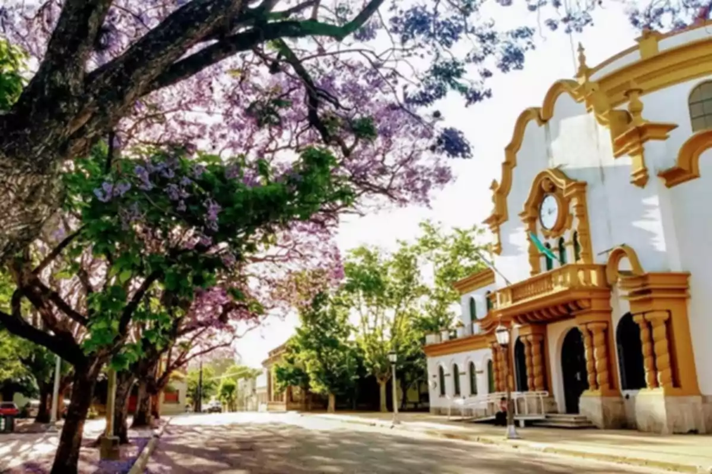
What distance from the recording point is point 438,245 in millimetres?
41281

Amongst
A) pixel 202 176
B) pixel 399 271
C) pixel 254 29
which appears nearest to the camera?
pixel 254 29

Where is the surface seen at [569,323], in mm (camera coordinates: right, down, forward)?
(7284, 2948, 22641)

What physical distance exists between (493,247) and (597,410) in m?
9.28

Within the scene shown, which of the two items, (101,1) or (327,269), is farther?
(327,269)

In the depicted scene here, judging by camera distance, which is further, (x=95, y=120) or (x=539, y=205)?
(x=539, y=205)

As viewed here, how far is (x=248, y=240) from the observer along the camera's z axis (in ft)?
30.3

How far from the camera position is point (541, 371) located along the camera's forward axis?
2367cm

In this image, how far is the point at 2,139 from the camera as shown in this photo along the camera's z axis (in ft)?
15.6

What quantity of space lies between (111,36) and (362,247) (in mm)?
34020

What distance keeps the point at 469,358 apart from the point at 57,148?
92.5ft

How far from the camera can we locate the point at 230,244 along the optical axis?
816cm

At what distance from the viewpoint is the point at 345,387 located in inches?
1735

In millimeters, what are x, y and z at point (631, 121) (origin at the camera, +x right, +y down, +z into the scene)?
(8548, -3579, 20562)

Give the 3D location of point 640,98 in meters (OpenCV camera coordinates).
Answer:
(9.22, -4.51, 21.48)

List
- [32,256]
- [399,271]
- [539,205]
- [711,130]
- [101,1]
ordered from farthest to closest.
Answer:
1. [399,271]
2. [539,205]
3. [711,130]
4. [32,256]
5. [101,1]

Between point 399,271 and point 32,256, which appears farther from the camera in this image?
point 399,271

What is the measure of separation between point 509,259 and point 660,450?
1402cm

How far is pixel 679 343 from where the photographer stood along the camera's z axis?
1820cm

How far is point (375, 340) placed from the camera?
42.5 meters

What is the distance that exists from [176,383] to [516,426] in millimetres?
50162

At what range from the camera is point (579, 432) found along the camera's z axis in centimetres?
1886

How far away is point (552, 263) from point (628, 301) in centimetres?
509
